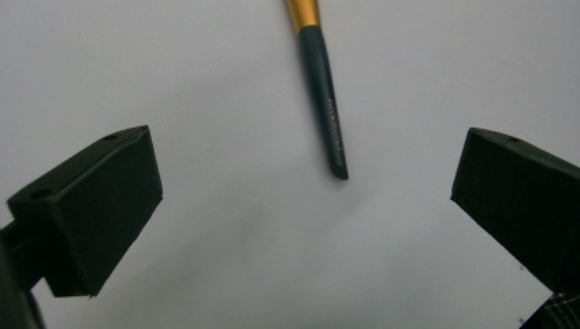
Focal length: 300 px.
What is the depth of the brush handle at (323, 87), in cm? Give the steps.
Physical size ≈ 1.4 cm
Edges: (310, 91), (332, 86)
Size in the image = sqrt((332 - 310)^2 + (91 - 86)^2) = 23 px
Distance from the camera = focal length * physical size / size in the image = 300 * 1.4 / 23 = 18.3 cm
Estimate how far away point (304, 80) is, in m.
0.19
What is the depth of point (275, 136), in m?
0.17
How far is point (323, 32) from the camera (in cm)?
20.6
